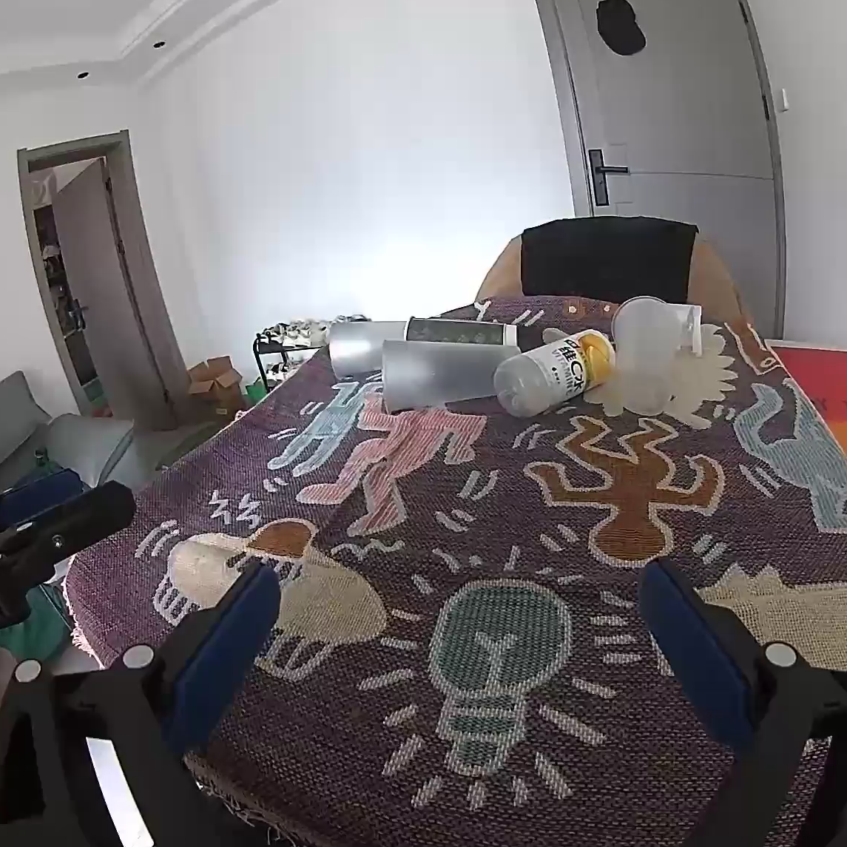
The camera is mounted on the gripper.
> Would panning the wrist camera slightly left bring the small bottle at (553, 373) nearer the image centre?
no
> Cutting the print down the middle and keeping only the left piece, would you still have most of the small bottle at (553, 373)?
no
